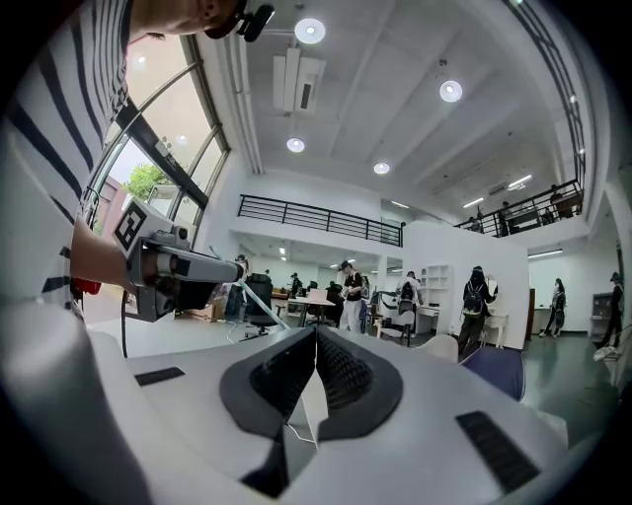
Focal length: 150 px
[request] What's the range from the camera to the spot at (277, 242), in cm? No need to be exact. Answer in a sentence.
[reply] The spot at (277, 242) lies at roughly 481 cm from the camera.
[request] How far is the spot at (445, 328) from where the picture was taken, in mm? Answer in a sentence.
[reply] In camera coordinates, the spot at (445, 328) has a depth of 2811 mm.
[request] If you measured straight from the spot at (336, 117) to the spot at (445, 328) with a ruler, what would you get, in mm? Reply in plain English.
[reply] Straight-line distance, the spot at (336, 117) to the spot at (445, 328): 6243 mm.
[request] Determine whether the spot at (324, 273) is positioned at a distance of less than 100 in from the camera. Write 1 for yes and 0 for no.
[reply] 0
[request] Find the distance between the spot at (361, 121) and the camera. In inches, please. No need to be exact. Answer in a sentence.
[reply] The spot at (361, 121) is at a depth of 127 in.
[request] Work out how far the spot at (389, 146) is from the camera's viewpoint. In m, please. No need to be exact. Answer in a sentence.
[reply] The spot at (389, 146) sits 3.81 m from the camera.
